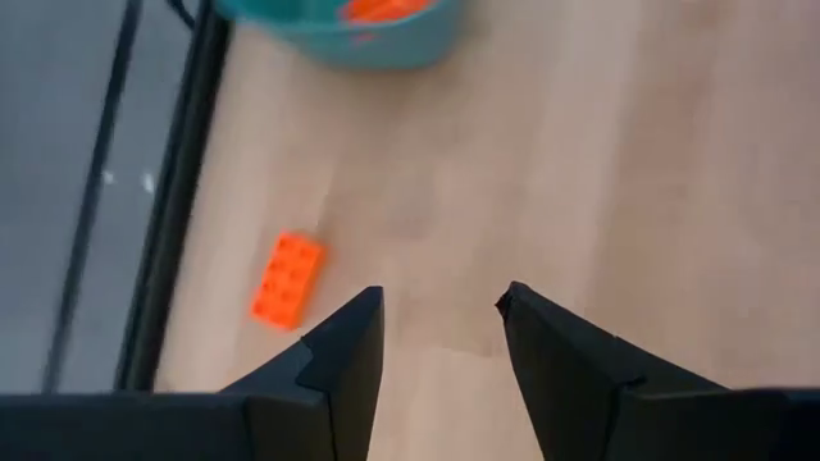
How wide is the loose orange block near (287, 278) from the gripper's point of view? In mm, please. roughly 35 mm
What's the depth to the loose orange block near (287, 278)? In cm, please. roughly 28.1 cm
